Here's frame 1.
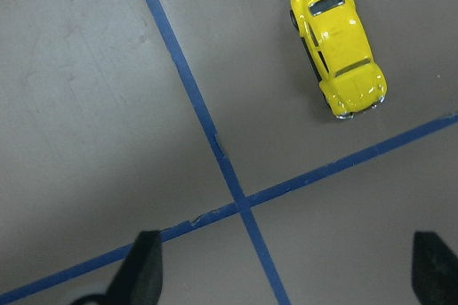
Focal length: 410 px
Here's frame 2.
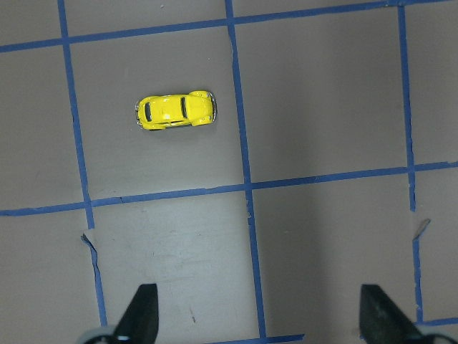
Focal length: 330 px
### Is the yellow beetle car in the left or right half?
left

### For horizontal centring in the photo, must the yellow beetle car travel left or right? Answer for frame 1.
left

